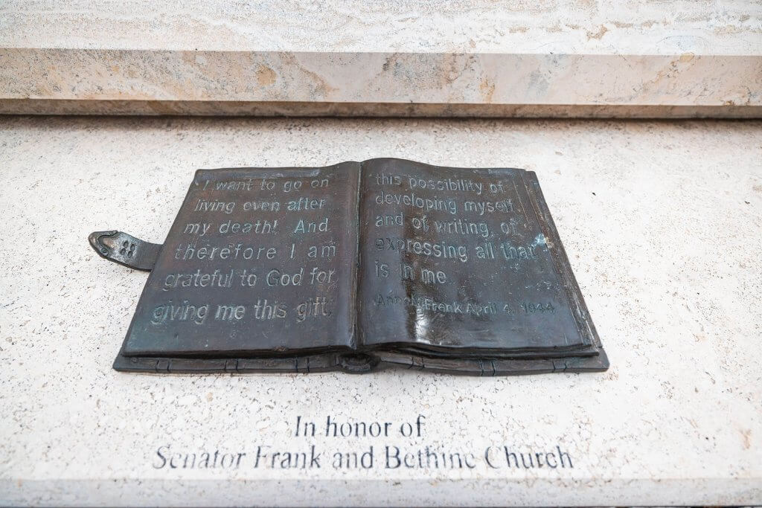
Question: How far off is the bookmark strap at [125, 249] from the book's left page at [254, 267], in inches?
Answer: 5.0 in

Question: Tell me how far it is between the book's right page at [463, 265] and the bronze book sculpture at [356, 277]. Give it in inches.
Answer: 3.6 in

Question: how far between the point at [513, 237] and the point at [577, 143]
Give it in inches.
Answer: 9.3 in

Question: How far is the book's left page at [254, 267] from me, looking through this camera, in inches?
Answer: 16.4 in

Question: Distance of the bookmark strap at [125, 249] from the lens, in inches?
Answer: 17.4 in

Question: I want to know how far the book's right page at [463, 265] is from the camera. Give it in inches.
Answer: 16.4 in

